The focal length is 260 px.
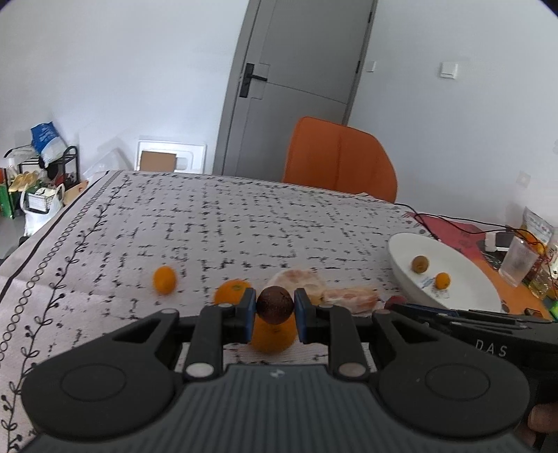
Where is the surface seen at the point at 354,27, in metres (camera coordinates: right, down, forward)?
(0.556, -1.484, 1.364)

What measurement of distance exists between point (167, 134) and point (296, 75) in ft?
3.103

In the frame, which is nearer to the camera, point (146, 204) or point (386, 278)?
point (386, 278)

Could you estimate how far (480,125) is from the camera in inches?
29.59

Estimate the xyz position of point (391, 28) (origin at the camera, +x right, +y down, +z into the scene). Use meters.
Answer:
(0.753, -1.347, 1.178)

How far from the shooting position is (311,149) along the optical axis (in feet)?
2.576

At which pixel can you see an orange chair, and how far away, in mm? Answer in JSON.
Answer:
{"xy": [340, 159], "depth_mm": 886}

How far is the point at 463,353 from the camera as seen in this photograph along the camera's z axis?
0.182 feet

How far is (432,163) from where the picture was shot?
1.038m

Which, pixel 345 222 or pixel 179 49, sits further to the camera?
pixel 179 49

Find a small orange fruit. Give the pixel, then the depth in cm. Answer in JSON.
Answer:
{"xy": [165, 279], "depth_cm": 21.9}

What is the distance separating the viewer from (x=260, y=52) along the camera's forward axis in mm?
1365

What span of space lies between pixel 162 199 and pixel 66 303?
24.1cm

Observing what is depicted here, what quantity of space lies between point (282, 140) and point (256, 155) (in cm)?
21.1

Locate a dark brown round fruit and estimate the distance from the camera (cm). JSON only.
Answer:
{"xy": [274, 305], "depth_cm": 13.5}

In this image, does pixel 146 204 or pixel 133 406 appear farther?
pixel 146 204

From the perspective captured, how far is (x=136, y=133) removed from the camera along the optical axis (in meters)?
1.441

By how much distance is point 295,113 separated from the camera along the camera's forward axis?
1.640 meters

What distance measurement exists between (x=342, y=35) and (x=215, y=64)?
0.908 metres

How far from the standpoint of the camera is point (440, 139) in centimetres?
97.3

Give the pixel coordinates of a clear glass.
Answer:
(520,261)
